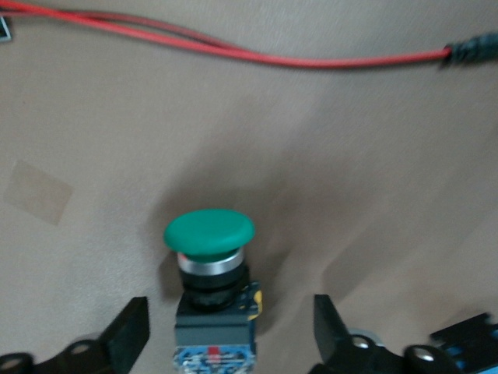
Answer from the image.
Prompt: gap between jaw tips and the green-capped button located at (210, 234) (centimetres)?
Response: Close to 6.1 centimetres.

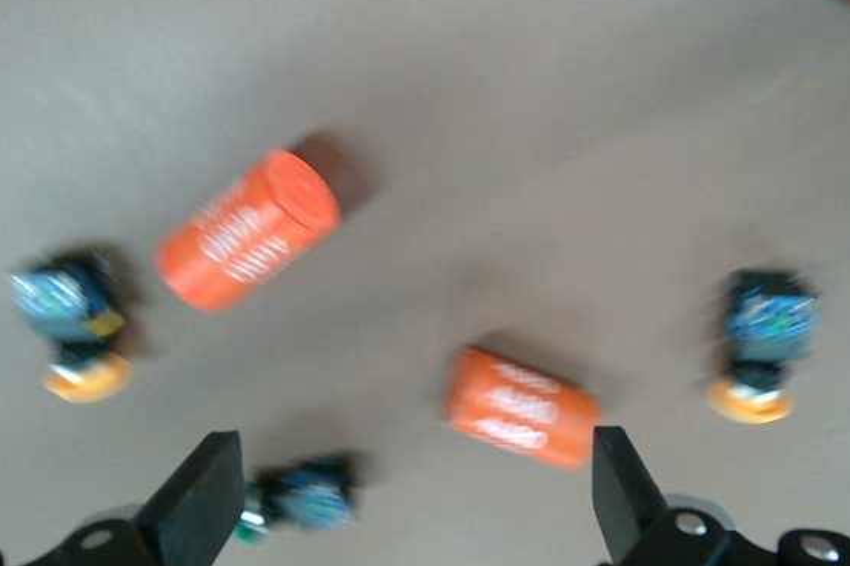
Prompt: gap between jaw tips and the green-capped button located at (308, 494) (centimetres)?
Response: Close to 25.1 centimetres.

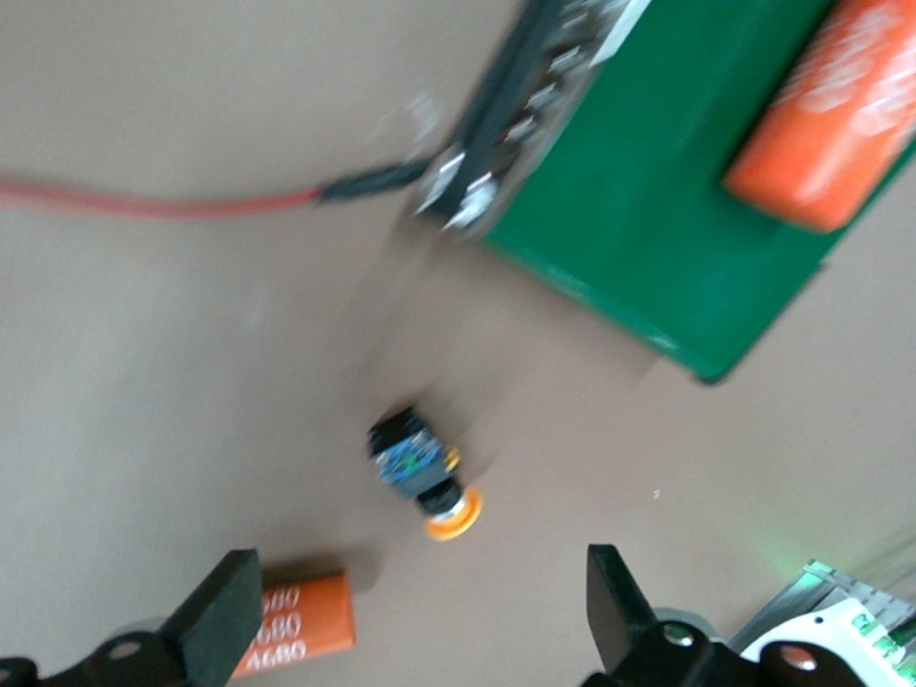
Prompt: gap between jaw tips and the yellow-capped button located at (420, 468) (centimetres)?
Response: Close to 15.2 centimetres.

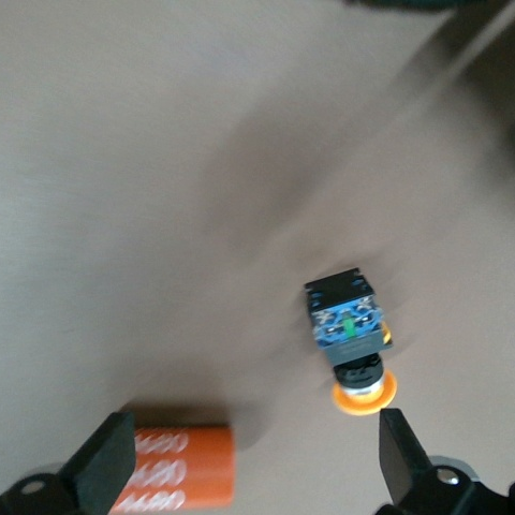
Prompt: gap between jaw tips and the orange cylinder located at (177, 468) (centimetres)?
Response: Close to 10.6 centimetres.

